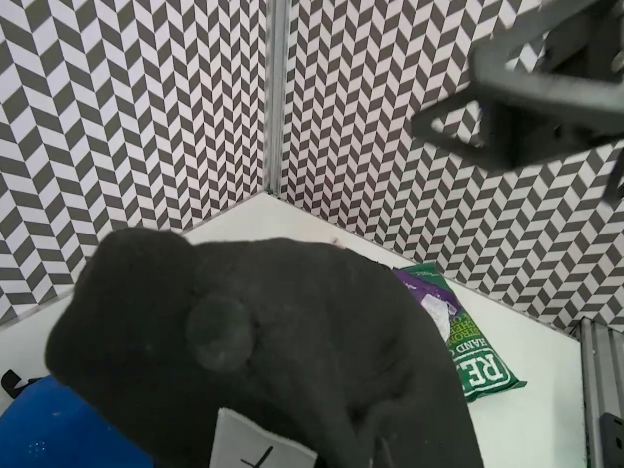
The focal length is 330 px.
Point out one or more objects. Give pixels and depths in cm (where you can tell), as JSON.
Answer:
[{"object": "round crown button", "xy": [221, 330]}, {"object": "white sewn label", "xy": [259, 467], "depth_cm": 8.2}, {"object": "black cap", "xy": [281, 307]}]

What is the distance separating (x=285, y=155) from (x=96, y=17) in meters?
0.43

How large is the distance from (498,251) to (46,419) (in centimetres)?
67.3

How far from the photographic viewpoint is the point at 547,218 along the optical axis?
0.55 metres

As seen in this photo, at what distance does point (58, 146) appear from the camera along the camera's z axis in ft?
1.46

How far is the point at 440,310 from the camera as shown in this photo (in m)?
0.47

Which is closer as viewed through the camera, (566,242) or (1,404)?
(1,404)

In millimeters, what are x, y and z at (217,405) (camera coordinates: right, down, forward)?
(-25, 43, 86)

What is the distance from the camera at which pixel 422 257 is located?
0.70 metres

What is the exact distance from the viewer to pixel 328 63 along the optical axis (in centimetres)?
67.0

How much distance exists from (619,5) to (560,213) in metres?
0.48

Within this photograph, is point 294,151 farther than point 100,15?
Yes

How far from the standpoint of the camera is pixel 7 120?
1.289 feet

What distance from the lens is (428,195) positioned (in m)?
0.65

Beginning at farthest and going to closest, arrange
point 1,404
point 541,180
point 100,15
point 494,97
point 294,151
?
point 294,151 > point 541,180 > point 100,15 > point 1,404 > point 494,97

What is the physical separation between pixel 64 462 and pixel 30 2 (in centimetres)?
43.1

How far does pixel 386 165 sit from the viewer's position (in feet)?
2.23

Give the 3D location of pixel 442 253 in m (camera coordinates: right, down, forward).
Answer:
(0.264, 0.040, 0.673)
